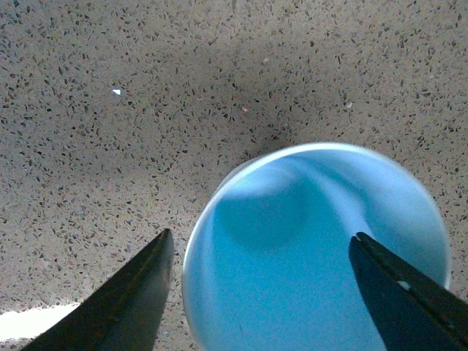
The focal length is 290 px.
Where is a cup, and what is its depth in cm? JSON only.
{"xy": [262, 273], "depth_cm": 14.8}
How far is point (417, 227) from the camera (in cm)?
9.8
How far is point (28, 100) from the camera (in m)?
0.15
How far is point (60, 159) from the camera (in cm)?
15.2
